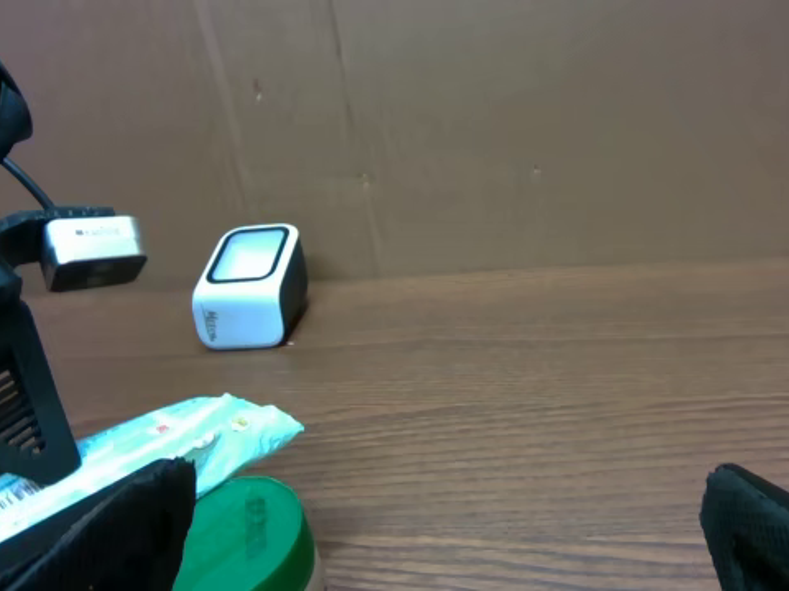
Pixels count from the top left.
Q1. Relative to the barcode at pixel (25, 490), is the gripper on the right? Write 1 for yes and 0 for no.
A1. 1

Q2. Please determine whether the green-lidded jar at pixel (249, 542) is within 8cm of the gripper's fingertips in straight-line distance. Write 1 for yes and 0 for no.
A2. 0

Q3. Quick one: down or up in the image to get the gripper clear of the barcode at pixel (25, 490)?
A3. up

Q4. Is the gripper's fingertip position short of the barcode at pixel (25, 490) after moving 7cm forward? Write 1 for yes and 0 for no.
A4. 1

